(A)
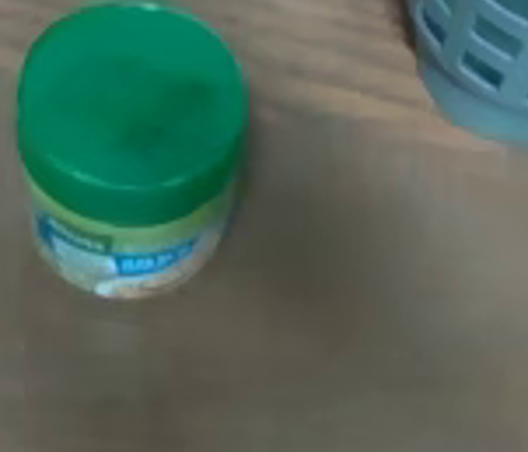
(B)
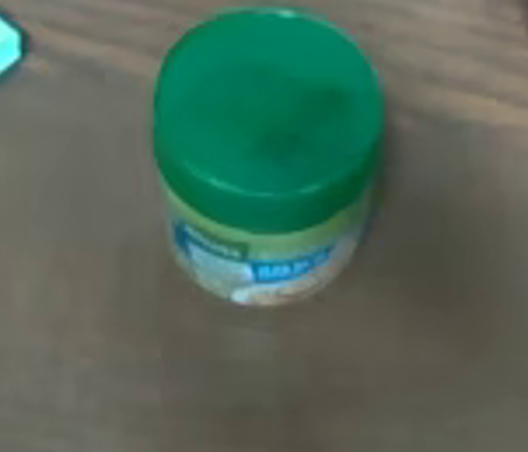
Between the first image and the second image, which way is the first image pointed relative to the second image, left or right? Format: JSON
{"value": "right"}
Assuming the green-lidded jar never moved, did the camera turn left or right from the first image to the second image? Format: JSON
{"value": "left"}
